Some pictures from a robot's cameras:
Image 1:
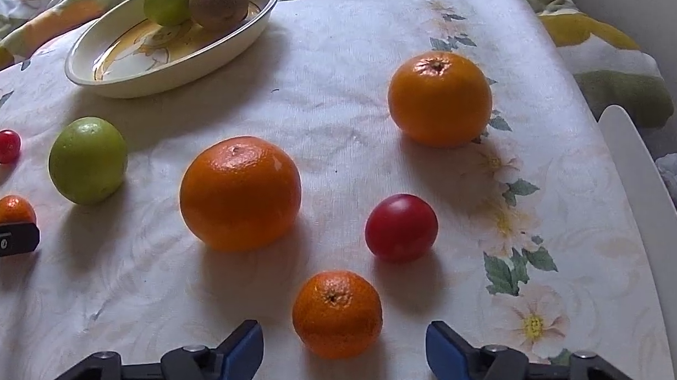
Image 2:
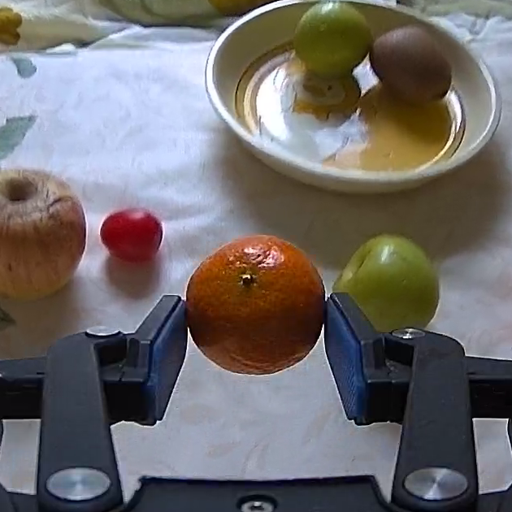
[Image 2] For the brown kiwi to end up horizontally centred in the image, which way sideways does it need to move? Left
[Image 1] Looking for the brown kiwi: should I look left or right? Left
